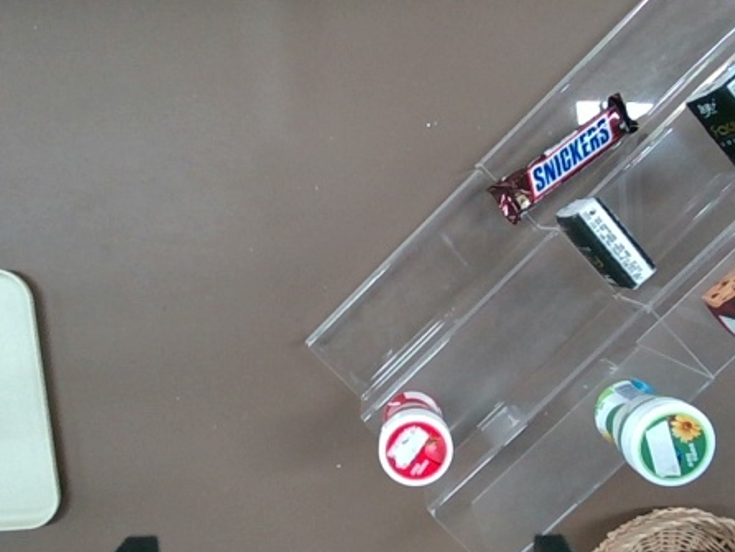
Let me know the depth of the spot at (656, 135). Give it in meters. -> 0.51
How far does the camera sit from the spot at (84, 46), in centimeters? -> 63
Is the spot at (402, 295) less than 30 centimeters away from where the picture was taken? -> nope
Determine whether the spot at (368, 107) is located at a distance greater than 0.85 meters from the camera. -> nope
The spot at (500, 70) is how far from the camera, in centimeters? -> 61
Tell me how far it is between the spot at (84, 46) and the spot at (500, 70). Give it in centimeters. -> 38
